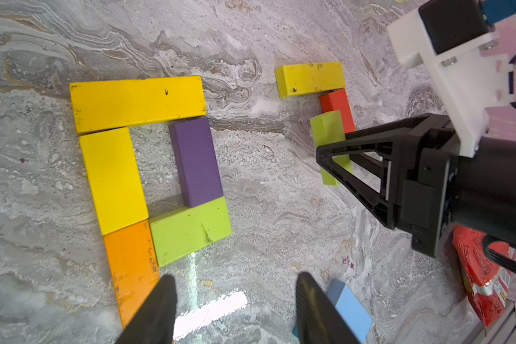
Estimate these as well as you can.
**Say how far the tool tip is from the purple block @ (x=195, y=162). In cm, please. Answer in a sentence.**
From the end effector fingertips to the purple block @ (x=195, y=162) it is 11.7 centimetres.

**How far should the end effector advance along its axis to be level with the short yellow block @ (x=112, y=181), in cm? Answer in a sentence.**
The gripper's remaining advance to be level with the short yellow block @ (x=112, y=181) is 7.9 centimetres.

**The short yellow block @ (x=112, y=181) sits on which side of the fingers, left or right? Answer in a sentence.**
The lateral correction needed for the short yellow block @ (x=112, y=181) is to the left.

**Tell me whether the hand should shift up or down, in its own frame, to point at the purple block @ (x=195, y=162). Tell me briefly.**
It's down.

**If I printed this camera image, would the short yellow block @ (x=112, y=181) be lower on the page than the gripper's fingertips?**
No.

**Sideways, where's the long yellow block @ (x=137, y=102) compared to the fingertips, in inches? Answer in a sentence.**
I need to move sideways to line up with the long yellow block @ (x=137, y=102), and the move is 2.7 inches left.

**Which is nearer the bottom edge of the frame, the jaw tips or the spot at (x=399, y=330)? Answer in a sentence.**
The spot at (x=399, y=330) is nearer the bottom of the frame than the jaw tips.

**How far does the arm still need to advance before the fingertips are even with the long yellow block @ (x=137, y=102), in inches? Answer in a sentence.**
The along-axis distance from the fingertips to the long yellow block @ (x=137, y=102) works out to 4.4 inches.

